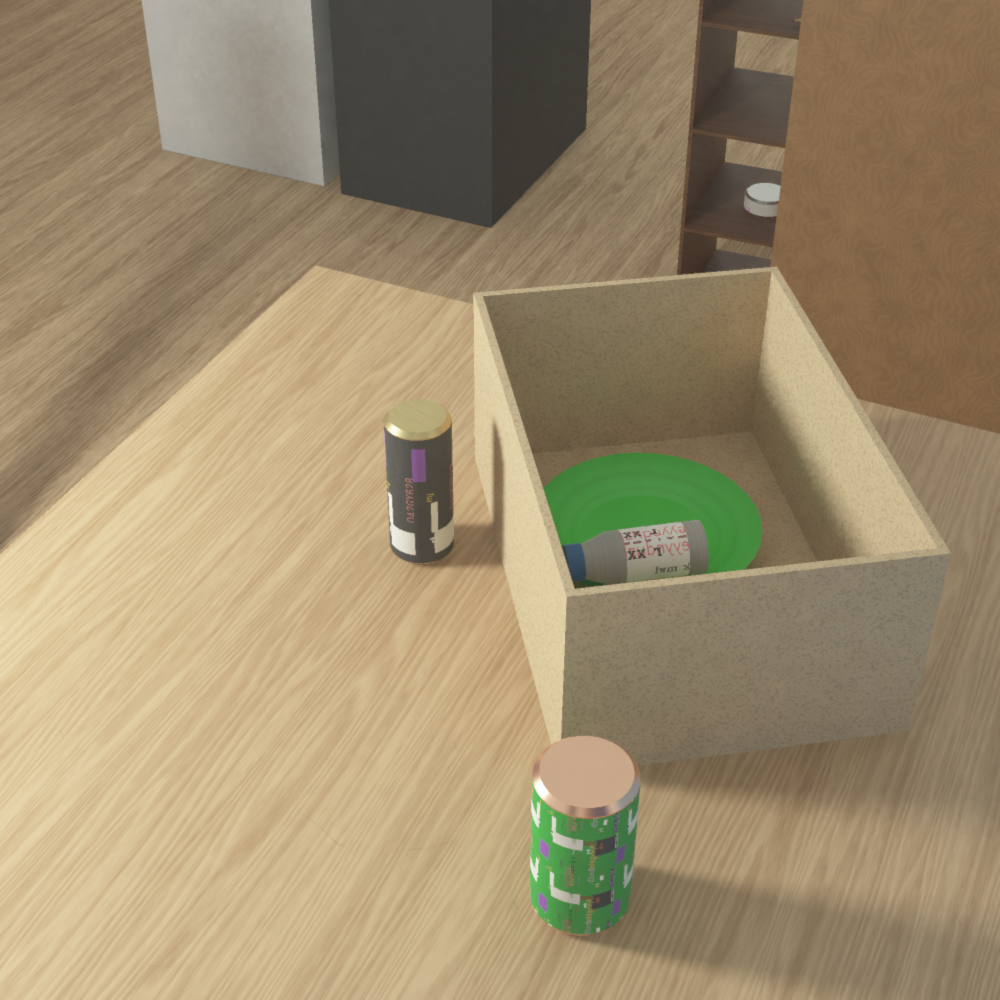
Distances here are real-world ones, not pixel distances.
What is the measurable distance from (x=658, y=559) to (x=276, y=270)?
224.3 centimetres

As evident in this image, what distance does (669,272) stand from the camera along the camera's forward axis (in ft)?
10.94

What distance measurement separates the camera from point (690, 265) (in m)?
3.19

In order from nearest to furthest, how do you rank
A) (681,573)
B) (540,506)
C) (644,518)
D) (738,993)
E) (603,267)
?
(738,993)
(540,506)
(681,573)
(644,518)
(603,267)

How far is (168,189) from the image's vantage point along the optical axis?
3.62m

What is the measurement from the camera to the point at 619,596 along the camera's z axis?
1.03 metres

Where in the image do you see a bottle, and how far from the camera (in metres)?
(640, 554), 1.235 metres

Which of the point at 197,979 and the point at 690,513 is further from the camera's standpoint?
the point at 690,513

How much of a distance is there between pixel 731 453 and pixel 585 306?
0.660ft

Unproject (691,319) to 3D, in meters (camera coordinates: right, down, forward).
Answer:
(0.163, -0.154, 1.359)

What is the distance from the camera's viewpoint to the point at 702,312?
1.36 meters

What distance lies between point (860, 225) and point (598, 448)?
1287 millimetres

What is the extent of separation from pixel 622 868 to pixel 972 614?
1.395ft

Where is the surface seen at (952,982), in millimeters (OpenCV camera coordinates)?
(282, 301, 994)

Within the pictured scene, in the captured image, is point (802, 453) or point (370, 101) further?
point (370, 101)

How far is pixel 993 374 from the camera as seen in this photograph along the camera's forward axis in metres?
2.60

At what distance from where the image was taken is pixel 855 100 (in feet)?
7.99

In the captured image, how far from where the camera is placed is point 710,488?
135.8 centimetres
